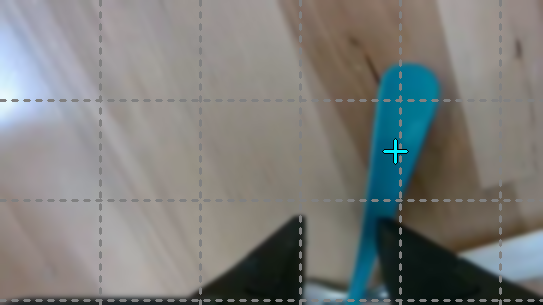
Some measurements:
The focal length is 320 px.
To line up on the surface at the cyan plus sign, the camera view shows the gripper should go up.
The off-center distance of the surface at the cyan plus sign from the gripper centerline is 14 mm to the right.
